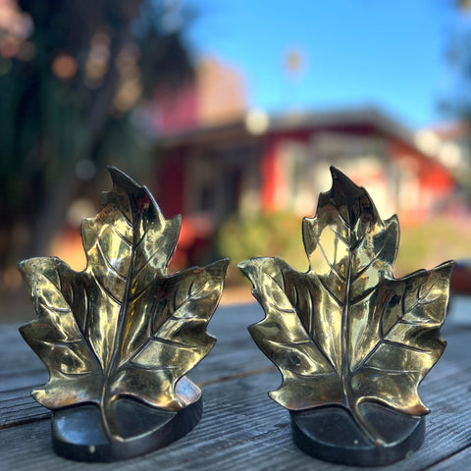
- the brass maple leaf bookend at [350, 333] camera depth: 17 inches
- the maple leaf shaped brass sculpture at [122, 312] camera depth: 17 inches
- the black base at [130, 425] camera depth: 16 inches
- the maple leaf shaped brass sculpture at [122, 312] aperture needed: 4 inches
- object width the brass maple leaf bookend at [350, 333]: 4 inches
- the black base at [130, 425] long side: 3 inches
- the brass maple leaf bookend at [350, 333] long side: 6 inches
